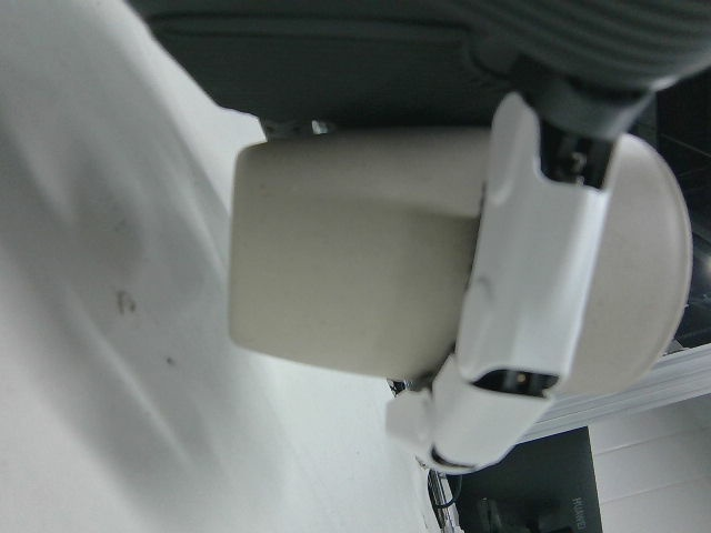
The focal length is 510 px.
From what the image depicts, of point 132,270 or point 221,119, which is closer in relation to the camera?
point 132,270

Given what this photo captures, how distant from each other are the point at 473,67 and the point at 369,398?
44.9 centimetres

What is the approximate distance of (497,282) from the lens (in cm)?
8.0

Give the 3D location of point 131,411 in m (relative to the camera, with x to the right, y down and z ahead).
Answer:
(-0.053, 0.035, 0.122)

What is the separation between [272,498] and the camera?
0.19m

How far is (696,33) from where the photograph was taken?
5.6 cm

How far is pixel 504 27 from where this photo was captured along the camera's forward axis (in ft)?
0.20

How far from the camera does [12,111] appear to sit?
4.39 inches

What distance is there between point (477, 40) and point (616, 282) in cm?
5.5

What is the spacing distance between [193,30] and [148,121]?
0.12 metres

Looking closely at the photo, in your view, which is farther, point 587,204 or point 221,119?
point 221,119

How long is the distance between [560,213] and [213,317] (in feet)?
0.46

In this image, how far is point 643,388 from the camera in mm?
713

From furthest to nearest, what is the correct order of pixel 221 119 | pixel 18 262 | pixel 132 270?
pixel 221 119 → pixel 132 270 → pixel 18 262

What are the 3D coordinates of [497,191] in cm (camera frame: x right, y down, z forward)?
(2.2, -1.1, 7.9)

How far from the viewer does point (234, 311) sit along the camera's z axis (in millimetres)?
107

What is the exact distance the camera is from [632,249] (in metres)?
0.10

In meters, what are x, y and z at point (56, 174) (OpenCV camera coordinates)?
(-0.070, -0.021, 0.120)

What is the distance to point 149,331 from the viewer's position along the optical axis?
140mm

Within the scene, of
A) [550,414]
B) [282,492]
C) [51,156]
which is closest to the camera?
[51,156]

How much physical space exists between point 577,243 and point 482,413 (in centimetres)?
3.4

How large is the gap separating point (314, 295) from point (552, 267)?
1.76 inches

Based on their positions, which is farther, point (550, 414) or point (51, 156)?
point (550, 414)
